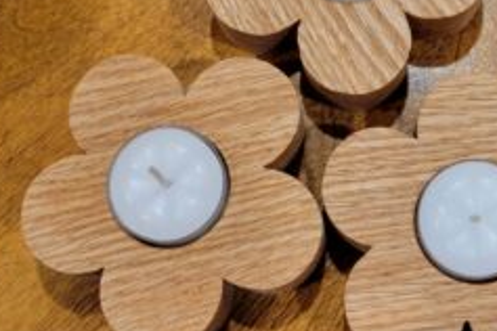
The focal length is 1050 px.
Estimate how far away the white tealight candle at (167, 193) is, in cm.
44.2
